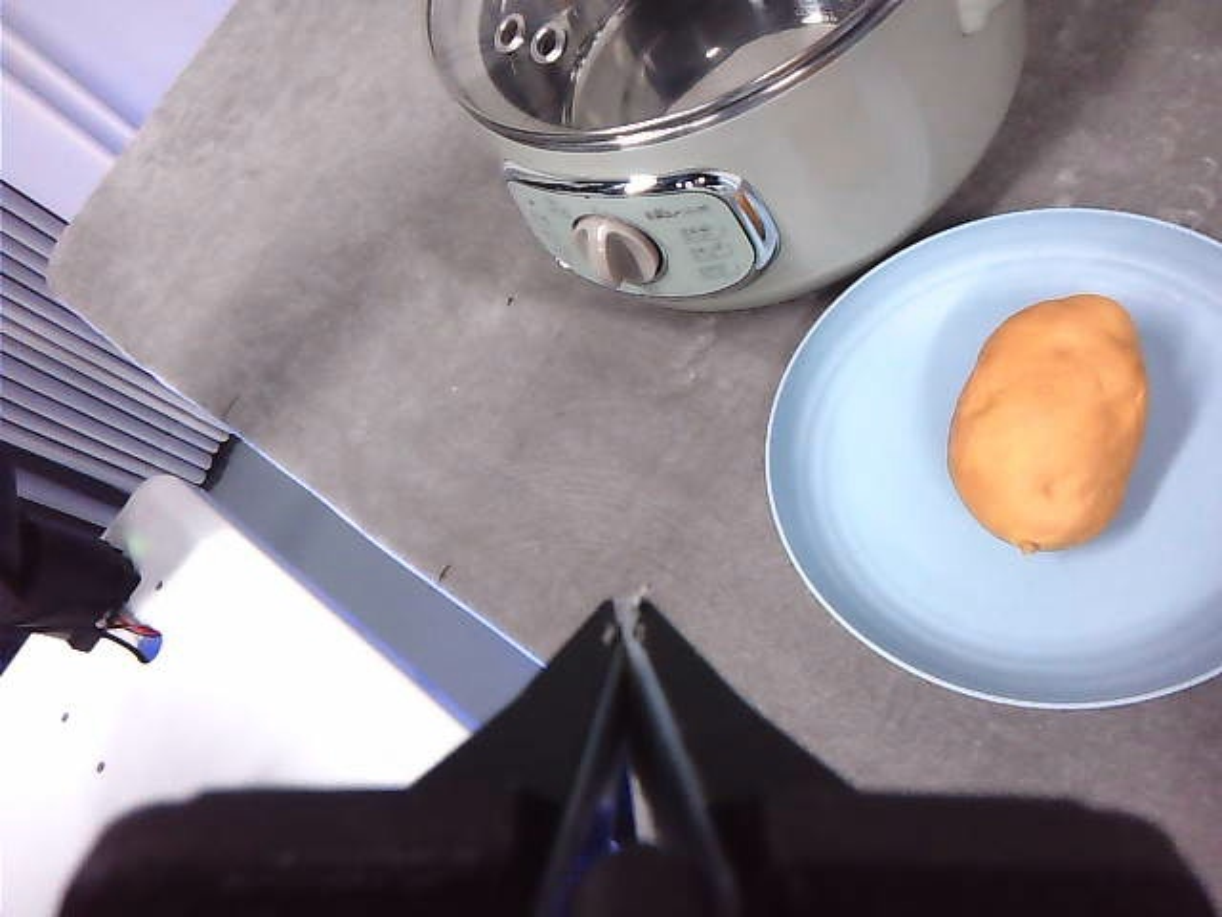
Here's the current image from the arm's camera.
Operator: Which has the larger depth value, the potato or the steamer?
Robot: The steamer.
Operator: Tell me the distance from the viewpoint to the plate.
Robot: 14.2 inches.
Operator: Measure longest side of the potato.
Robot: 3.7 inches.
